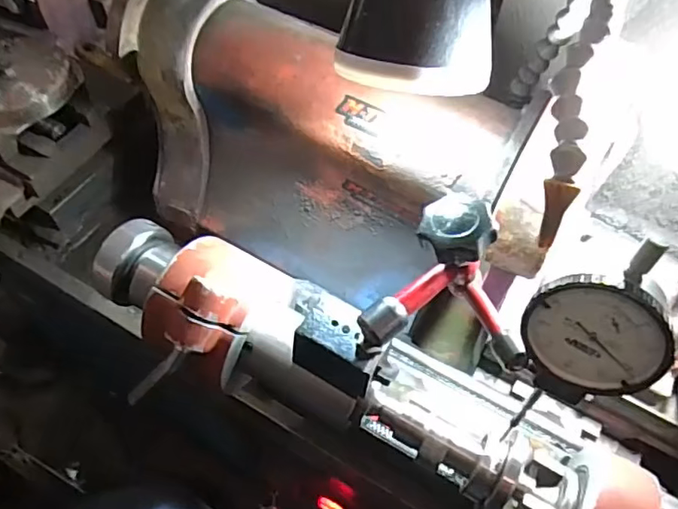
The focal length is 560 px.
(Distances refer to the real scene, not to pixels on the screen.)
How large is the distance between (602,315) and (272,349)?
0.609ft

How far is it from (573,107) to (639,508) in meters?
0.191

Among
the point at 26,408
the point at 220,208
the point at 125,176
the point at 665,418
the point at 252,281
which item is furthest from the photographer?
the point at 26,408

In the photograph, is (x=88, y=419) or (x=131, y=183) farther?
(x=88, y=419)

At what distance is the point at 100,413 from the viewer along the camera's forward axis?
2.932 ft

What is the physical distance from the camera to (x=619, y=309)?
0.215 meters

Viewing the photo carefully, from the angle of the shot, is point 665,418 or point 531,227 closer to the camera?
point 531,227

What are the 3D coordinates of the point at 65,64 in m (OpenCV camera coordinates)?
(-0.261, -0.182, 0.533)

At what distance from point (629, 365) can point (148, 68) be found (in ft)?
1.348

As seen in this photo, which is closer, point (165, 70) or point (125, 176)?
point (165, 70)

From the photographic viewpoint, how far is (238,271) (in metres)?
0.356

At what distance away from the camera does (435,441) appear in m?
0.310

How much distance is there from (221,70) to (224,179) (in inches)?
4.99

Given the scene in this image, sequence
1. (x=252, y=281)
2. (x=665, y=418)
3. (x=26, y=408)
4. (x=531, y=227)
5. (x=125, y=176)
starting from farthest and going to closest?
(x=26, y=408), (x=125, y=176), (x=665, y=418), (x=252, y=281), (x=531, y=227)

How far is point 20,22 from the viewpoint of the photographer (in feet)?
4.959

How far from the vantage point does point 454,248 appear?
257 mm

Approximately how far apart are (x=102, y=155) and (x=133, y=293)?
317 millimetres

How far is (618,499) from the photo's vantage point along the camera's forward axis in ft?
0.873

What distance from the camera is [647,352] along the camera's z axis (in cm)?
21.7

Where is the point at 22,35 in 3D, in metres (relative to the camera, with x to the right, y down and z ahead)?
(-0.877, -0.609, 1.546)

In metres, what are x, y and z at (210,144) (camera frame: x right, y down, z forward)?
(-0.120, -0.102, 0.520)

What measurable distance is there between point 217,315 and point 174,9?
0.872 feet

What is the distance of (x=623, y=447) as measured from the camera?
47.0 cm
